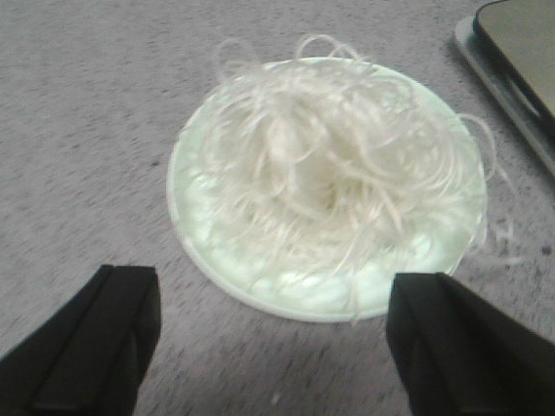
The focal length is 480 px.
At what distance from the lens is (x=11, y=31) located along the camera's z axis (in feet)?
1.284

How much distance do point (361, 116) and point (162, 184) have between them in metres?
0.143

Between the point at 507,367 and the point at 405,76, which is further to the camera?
the point at 405,76

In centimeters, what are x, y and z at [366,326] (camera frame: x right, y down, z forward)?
(4.7, 6.2, 25.3)

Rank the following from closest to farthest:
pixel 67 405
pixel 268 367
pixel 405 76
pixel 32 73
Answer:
pixel 67 405, pixel 268 367, pixel 405 76, pixel 32 73

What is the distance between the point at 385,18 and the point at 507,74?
0.122 meters

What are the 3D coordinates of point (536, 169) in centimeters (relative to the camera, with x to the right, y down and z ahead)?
(16.2, -2.4, 30.1)

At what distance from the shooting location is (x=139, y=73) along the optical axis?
0.360 meters

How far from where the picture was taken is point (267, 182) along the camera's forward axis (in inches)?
9.47

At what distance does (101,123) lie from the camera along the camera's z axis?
335 millimetres

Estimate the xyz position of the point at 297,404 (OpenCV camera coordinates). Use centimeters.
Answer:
(1.0, 9.4, 23.5)

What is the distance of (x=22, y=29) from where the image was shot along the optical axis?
1.287 feet

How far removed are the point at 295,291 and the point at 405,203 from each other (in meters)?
0.073

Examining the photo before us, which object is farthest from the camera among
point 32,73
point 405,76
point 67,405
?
point 32,73

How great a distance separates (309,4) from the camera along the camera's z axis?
40.0 centimetres

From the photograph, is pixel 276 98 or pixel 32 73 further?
pixel 32 73

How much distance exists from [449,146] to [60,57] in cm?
30.2

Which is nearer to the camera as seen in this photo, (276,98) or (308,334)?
(276,98)

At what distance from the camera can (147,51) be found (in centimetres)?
37.3

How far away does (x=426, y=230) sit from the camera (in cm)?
26.6

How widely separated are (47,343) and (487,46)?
32.4 centimetres

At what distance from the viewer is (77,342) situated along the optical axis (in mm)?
83

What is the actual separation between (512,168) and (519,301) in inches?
3.49
